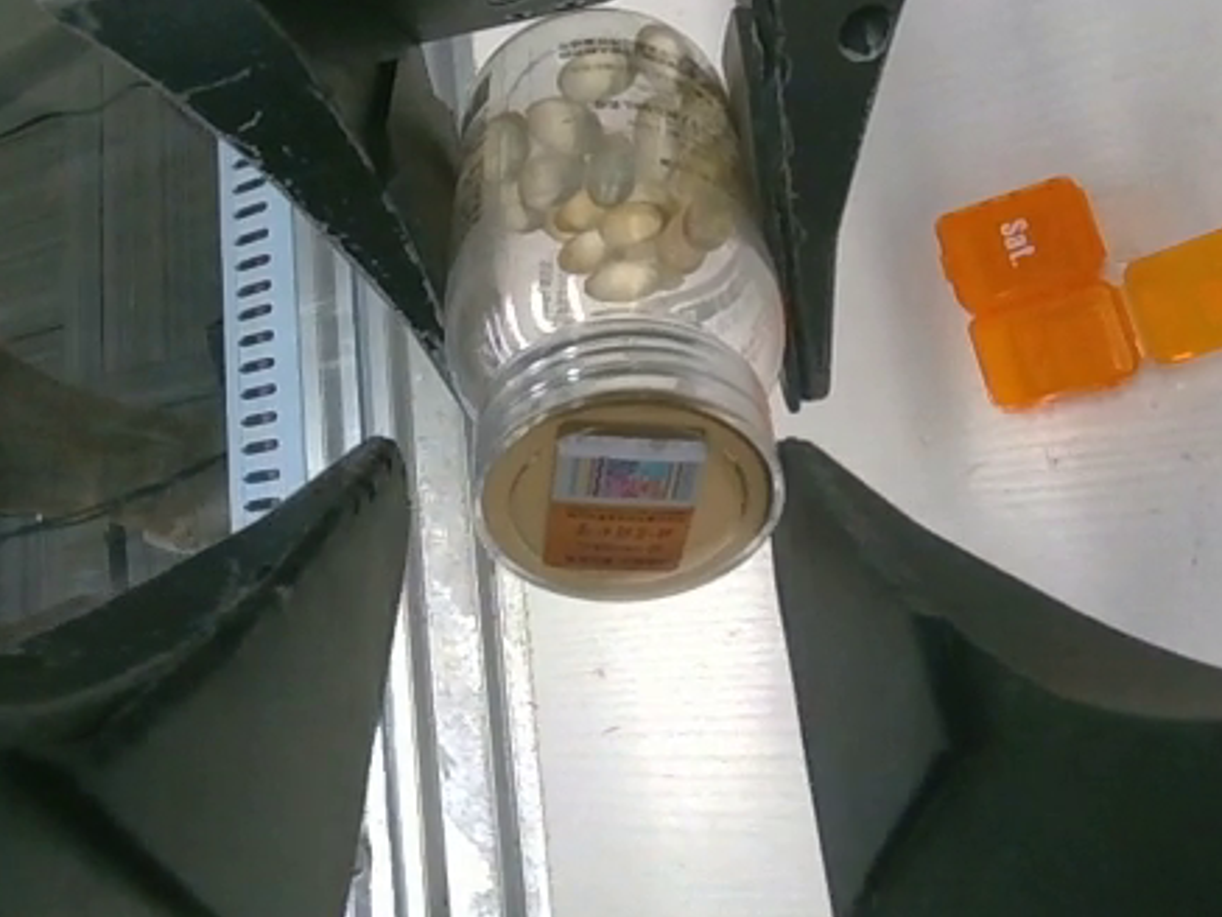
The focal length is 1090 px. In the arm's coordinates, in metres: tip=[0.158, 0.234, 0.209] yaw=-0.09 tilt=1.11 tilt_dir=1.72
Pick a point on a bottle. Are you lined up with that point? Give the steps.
Bottle: at (611, 294)
Going straight down, the gripper lands at: (589, 460)
Error right in the picture ≈ 0.006 m
Error up in the picture ≈ 0.021 m
Picture right, in the arm's axes = (cos(yaw), sin(yaw)) = (cos(-0.09), sin(-0.09)) = (0.996, -0.090)
Picture up, in the arm's axes = (-sin(yaw), cos(yaw)) = (0.090, 0.996)
Move = error right * picture right + error up * picture up = 0.006 * (0.996, -0.090) + 0.021 * (0.090, 0.996) = (0.008, 0.020) m
New position = tip + move = (0.158, 0.234) + (0.008, 0.020) = (0.166, 0.254) m
Length of the move = sqrt(0.008^2 + 0.020^2) = 0.022 m
Lined up (within 0.02 m)? 0.022 >= 0.02, so no
